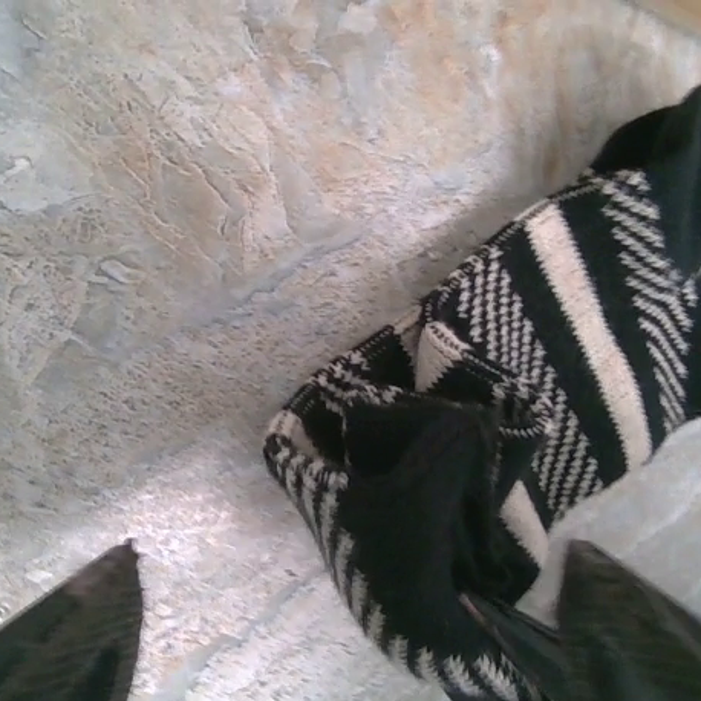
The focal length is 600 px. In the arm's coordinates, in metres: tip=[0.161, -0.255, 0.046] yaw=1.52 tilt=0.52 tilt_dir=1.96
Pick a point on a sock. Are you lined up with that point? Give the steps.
Sock: at (657, 297)
Where the gripper would land: (343, 566)
Gap right in the picture ≈ 0.095 m
Gap up in the picture ≈ 0.035 m
Picture right, in the arm's axes = (cos(yaw), sin(yaw)) = (cos(1.52), sin(1.52)) = (0.051, 0.999)
Picture up, in the arm's axes = (-sin(yaw), cos(yaw)) = (-0.999, 0.051)
Move = gap right × picture right + gap up × picture up = 0.095 × (0.051, 0.999) + 0.035 × (-0.999, 0.051) = (-0.030, 0.097) m
Target = tip + move = (0.161, -0.255) + (-0.030, 0.097) = (0.131, -0.158) m
Length of the move = √((-0.030)² + 0.097²) = 0.102 m
Lined up (within 0.02 m)? 0.102 ≥ 0.02, so no
